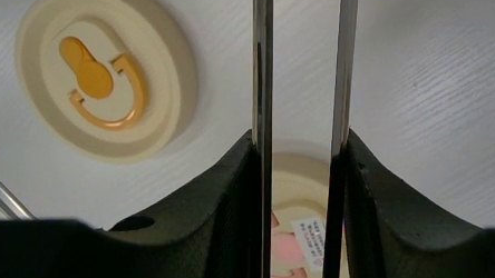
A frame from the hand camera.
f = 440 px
### does the cream round lid near (106, 72) fall within 10cm of gripper tips
No

